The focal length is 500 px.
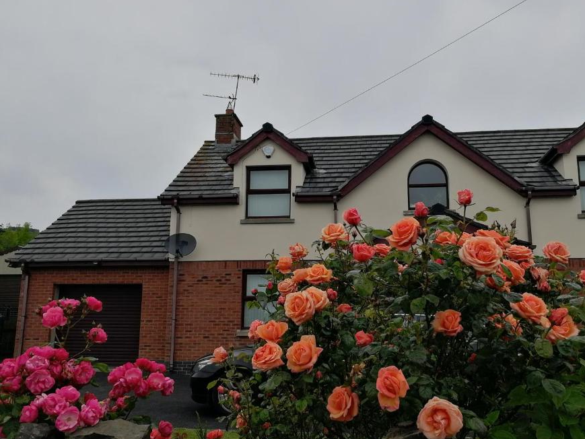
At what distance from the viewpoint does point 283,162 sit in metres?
14.0

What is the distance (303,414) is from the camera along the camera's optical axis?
2.82 m

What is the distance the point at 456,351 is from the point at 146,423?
1.96 m

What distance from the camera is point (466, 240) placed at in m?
2.43

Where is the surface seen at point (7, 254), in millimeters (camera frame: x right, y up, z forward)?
(-14542, -1800, 25886)

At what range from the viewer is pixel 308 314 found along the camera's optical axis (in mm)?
2447

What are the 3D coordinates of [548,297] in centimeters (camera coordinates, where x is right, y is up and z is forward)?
(141, -43, 274)

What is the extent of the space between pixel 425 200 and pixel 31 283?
11.1 meters

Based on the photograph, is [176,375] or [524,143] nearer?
[176,375]

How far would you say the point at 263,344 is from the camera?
10.3ft

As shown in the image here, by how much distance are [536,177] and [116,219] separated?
12332mm

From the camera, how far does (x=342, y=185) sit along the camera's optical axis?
13.3 m

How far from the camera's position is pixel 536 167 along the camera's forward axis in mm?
13790

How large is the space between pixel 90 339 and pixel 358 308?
5.48 ft

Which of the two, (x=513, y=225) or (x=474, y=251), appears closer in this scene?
(x=474, y=251)

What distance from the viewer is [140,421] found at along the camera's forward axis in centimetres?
314

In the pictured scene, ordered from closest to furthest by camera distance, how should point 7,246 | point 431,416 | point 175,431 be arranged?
1. point 431,416
2. point 175,431
3. point 7,246

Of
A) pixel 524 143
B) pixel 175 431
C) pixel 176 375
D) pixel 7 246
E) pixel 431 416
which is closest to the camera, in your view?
pixel 431 416

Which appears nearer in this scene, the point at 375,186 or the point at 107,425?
the point at 107,425

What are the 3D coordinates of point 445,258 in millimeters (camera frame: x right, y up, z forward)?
(771, -194, 2512)

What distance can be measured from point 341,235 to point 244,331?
10.1 m

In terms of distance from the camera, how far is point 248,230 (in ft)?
44.1

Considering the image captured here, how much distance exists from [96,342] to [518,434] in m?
2.49
